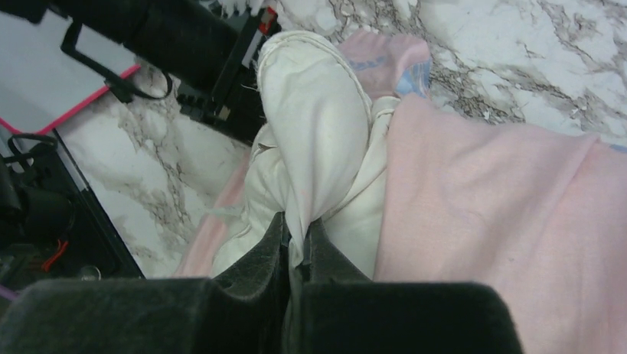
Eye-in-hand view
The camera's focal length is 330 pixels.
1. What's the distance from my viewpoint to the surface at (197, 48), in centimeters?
approximately 23.2 centimeters
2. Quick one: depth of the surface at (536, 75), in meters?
approximately 0.351 meters
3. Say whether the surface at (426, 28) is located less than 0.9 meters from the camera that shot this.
yes
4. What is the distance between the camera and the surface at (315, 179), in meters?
approximately 0.130 meters
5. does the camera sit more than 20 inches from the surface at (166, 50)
no
